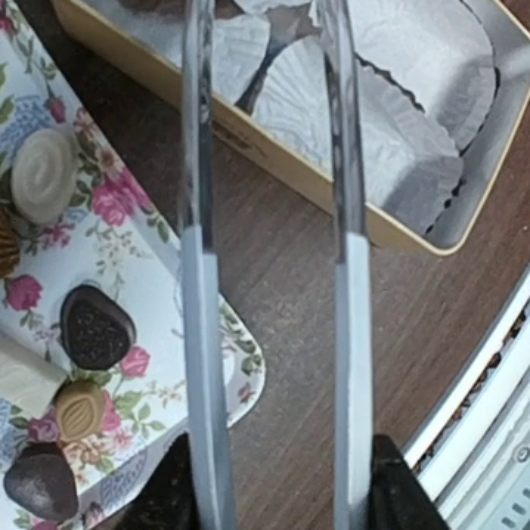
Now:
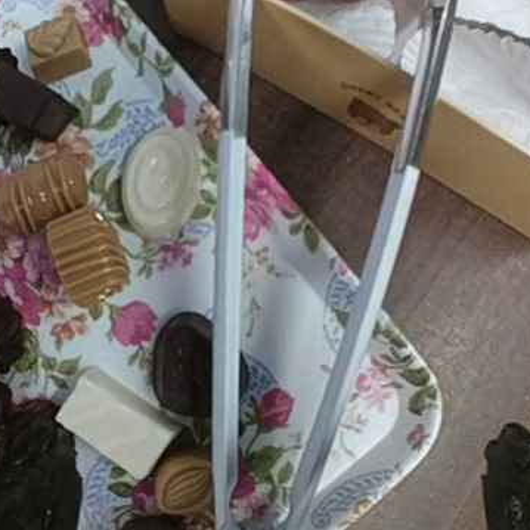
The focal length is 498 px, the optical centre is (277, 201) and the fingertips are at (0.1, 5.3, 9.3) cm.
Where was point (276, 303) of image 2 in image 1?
[137, 278]
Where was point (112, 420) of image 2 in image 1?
[12, 376]
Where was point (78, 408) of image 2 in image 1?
out of view
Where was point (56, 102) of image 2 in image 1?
out of view
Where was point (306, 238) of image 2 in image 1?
[159, 231]
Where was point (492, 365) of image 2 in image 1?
[318, 336]
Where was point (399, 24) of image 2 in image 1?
[274, 32]
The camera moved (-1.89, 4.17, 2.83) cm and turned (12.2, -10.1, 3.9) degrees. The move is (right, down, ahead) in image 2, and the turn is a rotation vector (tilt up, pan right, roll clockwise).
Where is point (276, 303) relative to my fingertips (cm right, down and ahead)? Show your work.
In image 1: (137, 278)
Lens distortion: small
With the camera's turn undone = (137, 278) rotated by (-12.2, 10.1, -3.9) degrees = (232, 394)
Parallax in y = 394 - 303 = 91 px
Pixels from centre = 394 - 201 = 193 px
Depth = (focal length · move down - pixels from centre · move ahead) / parallax = (498 · 4.17 - 193 · 2.83) / 91 = (2076.66 - 546.19) / 91 = 1530.47 / 91 = 16.8 cm
Right of the camera = (x - centre x) · depth / focal length = (276 - 277) · 16.8 / 498 = 0.0 cm
Down from the camera = (y - centre y) · depth / focal length = (303 - 201) · 16.8 / 498 = 3.4 cm
From the fingertips = (right, down, depth) - fingertips = (0.0, 3.4, 16.8) - (0.1, 5.3, 9.3) = (-0.1, -1.9, 7.5) cm
Between the fingers? no
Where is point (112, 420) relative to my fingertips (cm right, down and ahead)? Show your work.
In image 1: (12, 376)
Lens distortion: too large to triangulate
Depth by eye ≈ 13.5 cm
Right of the camera ≈ -5.0 cm
Down from the camera ≈ 6.6 cm
From the fingertips = (right, down, depth) - fingertips = (-5.0, 6.6, 13.5) - (0.1, 5.3, 9.3) = (-5.1, 1.3, 4.2) cm
Between the fingers? no
